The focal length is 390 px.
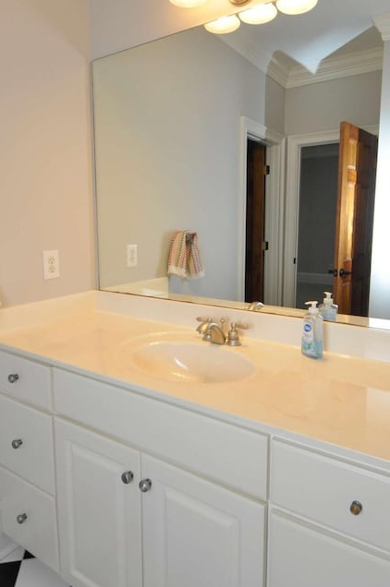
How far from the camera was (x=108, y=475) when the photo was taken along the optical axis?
1188 mm

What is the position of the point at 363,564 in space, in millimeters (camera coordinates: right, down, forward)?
(321, 508, 806)

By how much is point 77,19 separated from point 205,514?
185 centimetres

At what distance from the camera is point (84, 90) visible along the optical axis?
164 centimetres

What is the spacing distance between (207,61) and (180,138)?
1.00 feet

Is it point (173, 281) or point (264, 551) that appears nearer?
point (264, 551)

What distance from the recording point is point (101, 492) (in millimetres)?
1216

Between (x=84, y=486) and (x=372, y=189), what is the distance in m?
1.24

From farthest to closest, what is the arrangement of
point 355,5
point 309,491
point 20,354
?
1. point 20,354
2. point 355,5
3. point 309,491

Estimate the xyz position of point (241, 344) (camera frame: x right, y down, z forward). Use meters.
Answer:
(0.16, 0.17, 1.37)

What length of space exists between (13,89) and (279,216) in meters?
1.08

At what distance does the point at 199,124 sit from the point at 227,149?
0.58 ft

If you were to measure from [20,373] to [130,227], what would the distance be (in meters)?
0.74

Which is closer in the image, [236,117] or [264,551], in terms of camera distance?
[264,551]

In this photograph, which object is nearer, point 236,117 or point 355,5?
point 355,5

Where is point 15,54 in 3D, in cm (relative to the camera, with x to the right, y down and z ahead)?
(-66, -88, 136)

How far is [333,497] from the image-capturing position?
81 centimetres

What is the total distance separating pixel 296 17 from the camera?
1154 millimetres

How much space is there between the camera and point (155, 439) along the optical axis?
1055mm

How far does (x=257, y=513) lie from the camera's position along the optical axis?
0.92m

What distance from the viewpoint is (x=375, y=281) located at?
1.20 meters

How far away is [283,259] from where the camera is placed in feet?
4.50

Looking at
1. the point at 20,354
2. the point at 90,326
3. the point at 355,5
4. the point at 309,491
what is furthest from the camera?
the point at 90,326
